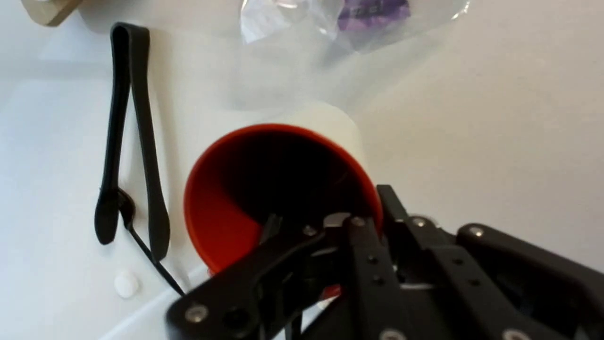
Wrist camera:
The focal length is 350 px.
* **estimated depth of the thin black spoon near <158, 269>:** 14.3 inches.
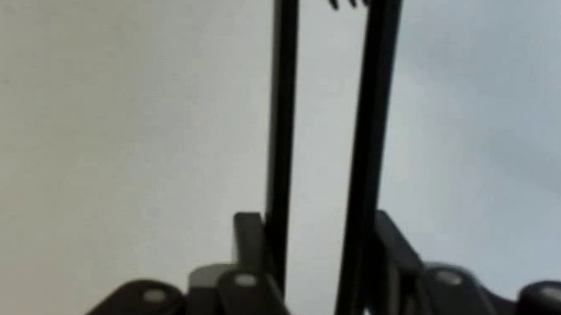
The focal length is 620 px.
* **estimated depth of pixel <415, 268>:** 5.5 inches.
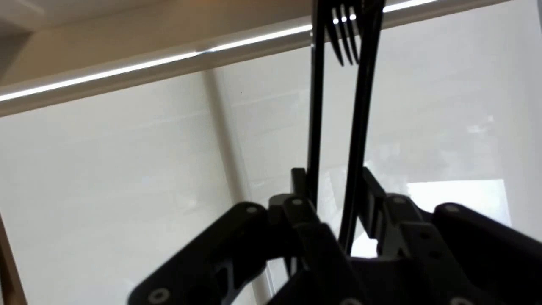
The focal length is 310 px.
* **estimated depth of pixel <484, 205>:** 31.4 inches.
